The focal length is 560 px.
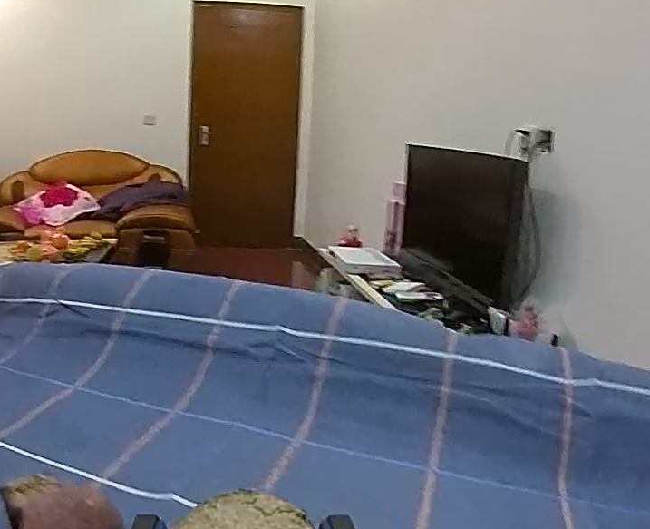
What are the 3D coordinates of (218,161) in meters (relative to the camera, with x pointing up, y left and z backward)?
(0.850, 0.825, -4.401)

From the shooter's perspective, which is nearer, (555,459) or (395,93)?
(555,459)

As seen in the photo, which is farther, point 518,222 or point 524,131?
point 524,131

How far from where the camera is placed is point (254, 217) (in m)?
4.584

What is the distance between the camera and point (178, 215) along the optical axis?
3.413m

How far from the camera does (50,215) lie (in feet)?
10.368

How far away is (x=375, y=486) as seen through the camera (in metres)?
0.304

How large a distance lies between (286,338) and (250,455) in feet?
0.356

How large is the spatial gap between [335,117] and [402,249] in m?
1.856

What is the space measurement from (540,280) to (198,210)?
329.7 cm

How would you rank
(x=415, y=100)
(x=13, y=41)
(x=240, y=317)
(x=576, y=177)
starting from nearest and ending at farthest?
(x=240, y=317)
(x=576, y=177)
(x=415, y=100)
(x=13, y=41)

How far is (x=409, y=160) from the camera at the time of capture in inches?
86.88

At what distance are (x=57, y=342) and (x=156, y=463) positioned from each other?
201mm

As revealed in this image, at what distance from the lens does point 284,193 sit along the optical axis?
15.144 feet

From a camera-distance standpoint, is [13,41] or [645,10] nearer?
[645,10]

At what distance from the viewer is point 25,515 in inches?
7.39

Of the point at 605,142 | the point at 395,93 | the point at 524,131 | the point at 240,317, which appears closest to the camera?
the point at 240,317

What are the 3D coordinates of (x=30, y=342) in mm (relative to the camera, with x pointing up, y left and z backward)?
(-62, 261, -444)

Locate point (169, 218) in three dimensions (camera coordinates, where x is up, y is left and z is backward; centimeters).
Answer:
(30.2, 93.8, -334.1)

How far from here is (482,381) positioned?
1.211 ft

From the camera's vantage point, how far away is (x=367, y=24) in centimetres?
314.4

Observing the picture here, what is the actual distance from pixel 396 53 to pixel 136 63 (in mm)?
2271

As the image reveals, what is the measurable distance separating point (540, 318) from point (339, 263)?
3.082 feet
